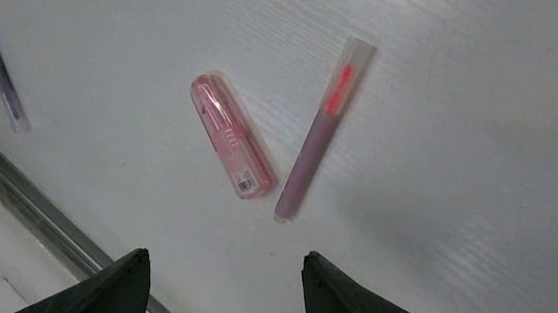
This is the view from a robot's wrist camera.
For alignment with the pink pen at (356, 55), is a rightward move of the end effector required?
Yes
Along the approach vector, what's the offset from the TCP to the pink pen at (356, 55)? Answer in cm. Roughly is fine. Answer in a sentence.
Along the tool axis, the pink pen at (356, 55) sits beyond the tool tip by 11cm.
